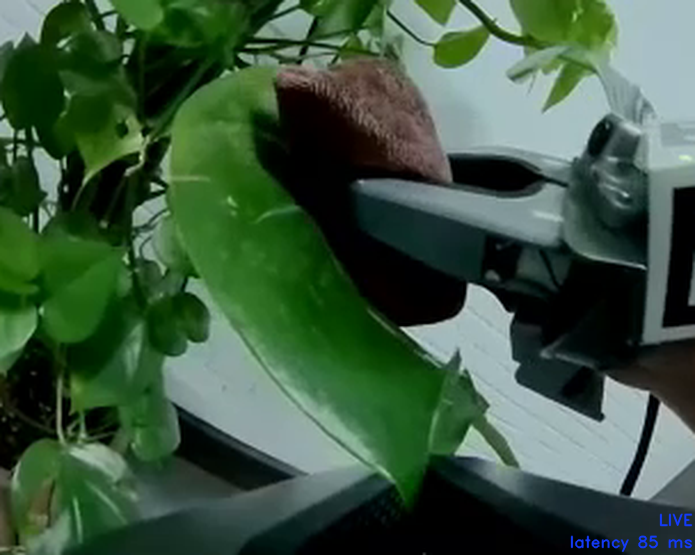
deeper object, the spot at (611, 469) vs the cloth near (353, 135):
spot at (611, 469)
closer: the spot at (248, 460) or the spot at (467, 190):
spot at (467, 190)
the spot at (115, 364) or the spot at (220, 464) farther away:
spot at (220, 464)
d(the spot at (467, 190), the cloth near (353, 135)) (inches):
2
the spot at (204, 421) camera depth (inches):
36
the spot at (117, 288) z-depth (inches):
10
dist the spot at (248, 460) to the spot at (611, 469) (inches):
49
